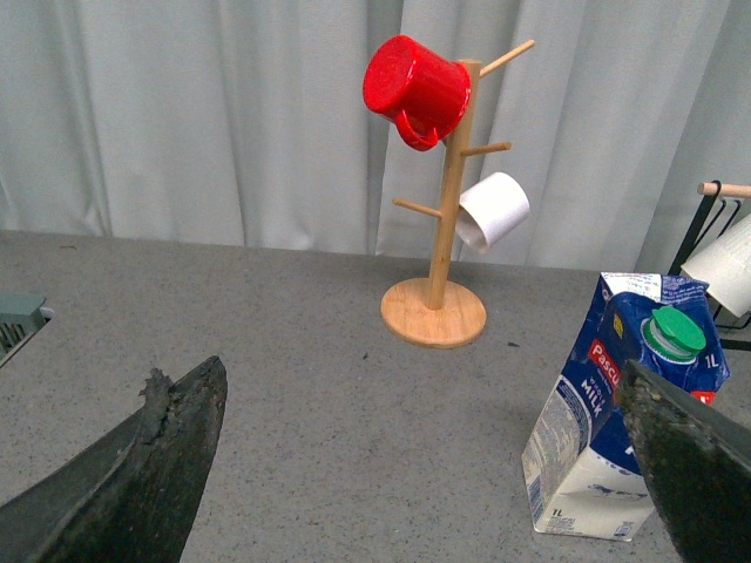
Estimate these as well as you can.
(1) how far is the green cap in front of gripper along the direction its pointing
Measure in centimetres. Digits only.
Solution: 13.1
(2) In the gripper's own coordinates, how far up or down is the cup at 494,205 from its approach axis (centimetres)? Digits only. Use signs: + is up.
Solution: -10.5
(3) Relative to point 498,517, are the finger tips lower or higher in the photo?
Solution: higher
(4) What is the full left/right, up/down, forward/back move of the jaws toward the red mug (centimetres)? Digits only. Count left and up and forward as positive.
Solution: (-2.7, 2.0, 33.3)
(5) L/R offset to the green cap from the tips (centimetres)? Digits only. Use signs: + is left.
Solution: -15.6
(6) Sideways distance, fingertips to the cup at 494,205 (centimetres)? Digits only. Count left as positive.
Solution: -12.0
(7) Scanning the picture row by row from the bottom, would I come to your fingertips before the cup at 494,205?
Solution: yes
